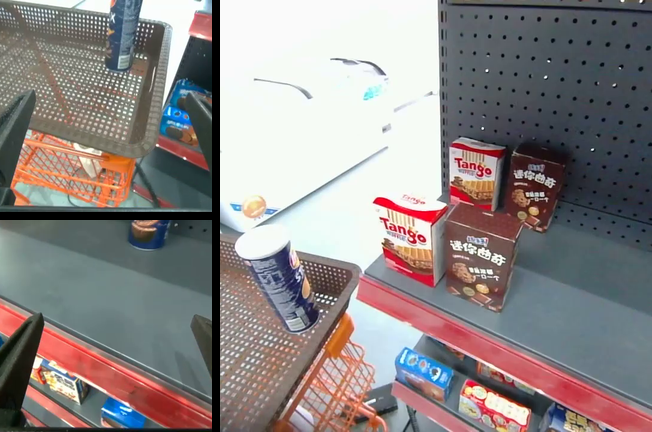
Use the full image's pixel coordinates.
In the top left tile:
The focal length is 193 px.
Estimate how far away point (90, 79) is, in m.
0.42
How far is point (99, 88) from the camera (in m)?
0.40
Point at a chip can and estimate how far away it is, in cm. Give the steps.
Location: (121, 35)
Opposite edges: (107, 32), (135, 36)
Apparent size = √((135 − 107)² + (36 − 32)²) = 28 px
Physical size ≈ 5.6 cm
Depth = focal length × physical size / apparent size = 193 × 5.6 / 28 = 38.6 cm
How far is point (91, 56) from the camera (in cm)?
47.8
